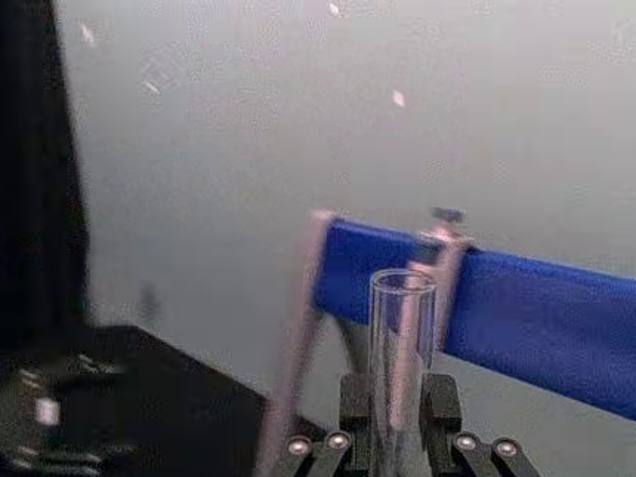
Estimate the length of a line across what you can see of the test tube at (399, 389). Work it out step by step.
True size ≈ 1.3 cm
Opposite edges: (372, 389), (424, 390)
Apparent size = sqrt((424 - 372)^2 + (390 - 389)^2) = 52 px
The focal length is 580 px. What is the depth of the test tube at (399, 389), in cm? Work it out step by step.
Depth = focal length * true size / apparent size = 580 * 1.3 / 52 = 14.5 cm
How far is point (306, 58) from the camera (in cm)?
59.0
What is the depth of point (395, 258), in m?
0.399
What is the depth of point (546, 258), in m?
0.446
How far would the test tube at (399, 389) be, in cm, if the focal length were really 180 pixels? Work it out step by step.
Depth = focal length * true size / apparent size = 180 * 1.3 / 52 = 4.5 cm
